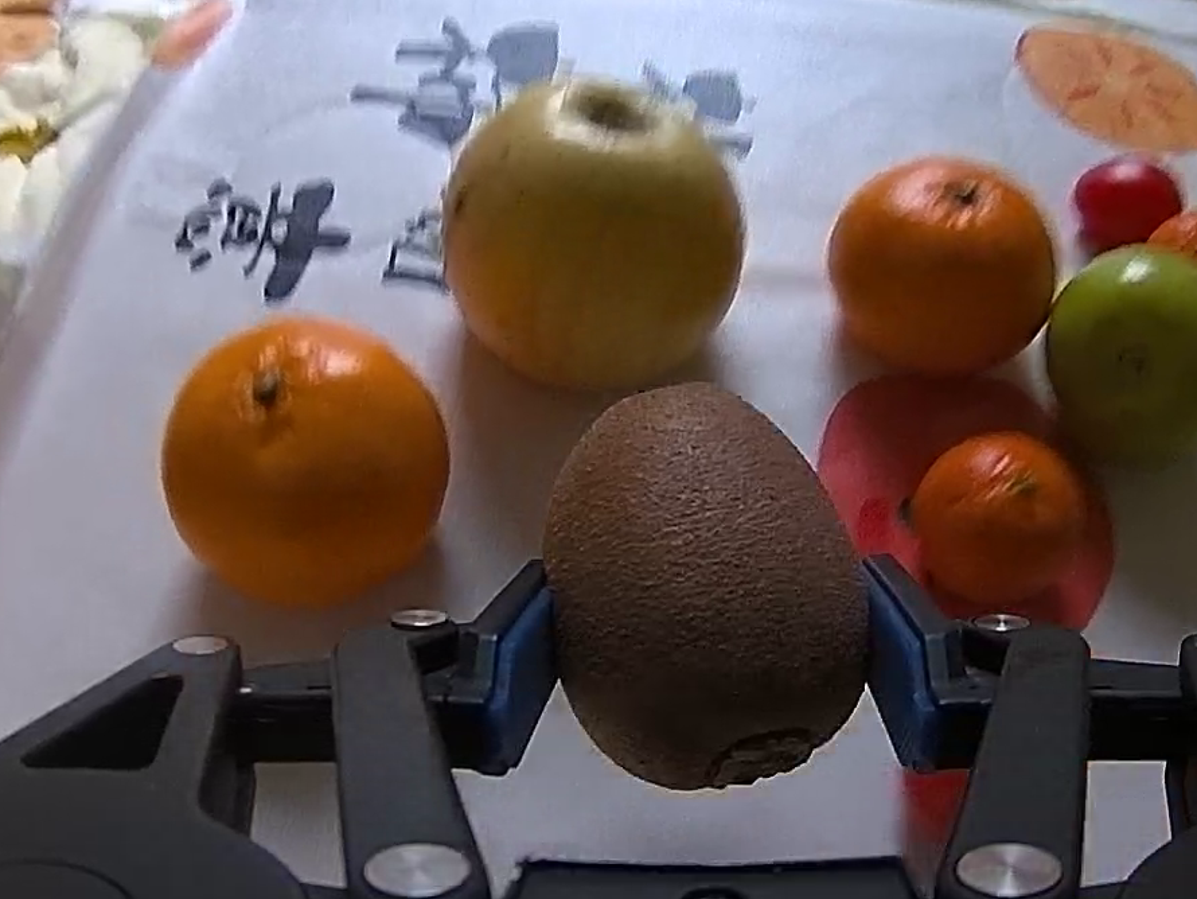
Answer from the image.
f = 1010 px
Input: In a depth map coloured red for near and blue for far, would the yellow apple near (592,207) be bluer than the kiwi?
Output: yes
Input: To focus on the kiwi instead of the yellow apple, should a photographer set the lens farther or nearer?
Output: nearer
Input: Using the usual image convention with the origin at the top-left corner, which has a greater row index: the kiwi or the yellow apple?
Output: the kiwi
